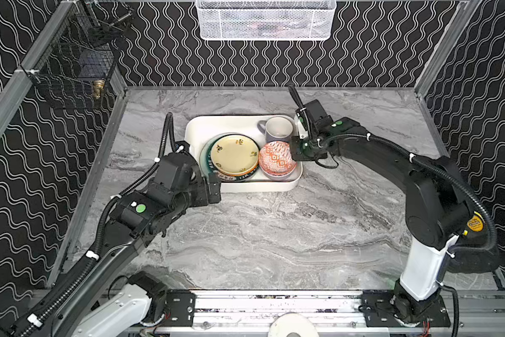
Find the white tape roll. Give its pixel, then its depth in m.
(281, 325), 0.734 m
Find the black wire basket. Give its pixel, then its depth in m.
(74, 69), 0.956 m
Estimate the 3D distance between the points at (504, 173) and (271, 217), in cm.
63.3
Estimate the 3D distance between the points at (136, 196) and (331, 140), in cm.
39.7
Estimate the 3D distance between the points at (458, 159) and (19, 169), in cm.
126.5
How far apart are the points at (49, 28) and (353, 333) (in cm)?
107.1
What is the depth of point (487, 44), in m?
0.905
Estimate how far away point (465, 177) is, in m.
1.007
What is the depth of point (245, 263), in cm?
83.1
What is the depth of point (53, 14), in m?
0.858
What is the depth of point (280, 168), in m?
0.966
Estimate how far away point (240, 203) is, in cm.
93.2
